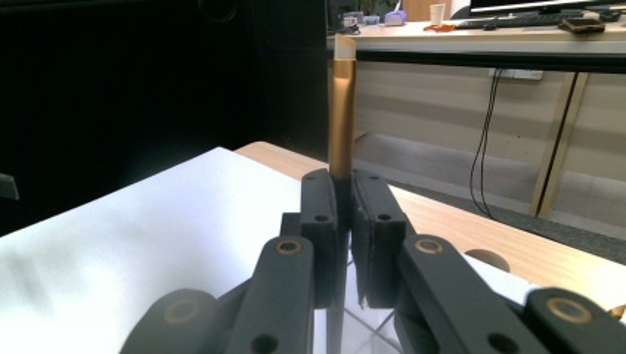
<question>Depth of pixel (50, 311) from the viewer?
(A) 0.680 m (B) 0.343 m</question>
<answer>B</answer>
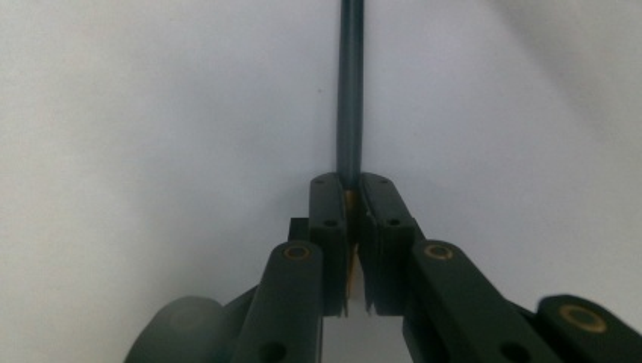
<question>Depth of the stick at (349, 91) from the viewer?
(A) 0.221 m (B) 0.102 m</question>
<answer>B</answer>
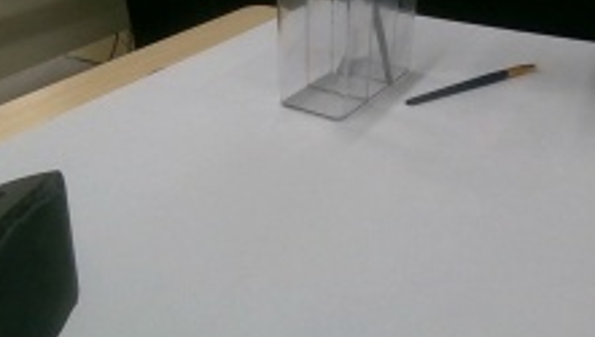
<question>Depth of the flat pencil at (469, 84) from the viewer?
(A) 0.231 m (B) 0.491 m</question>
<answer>B</answer>
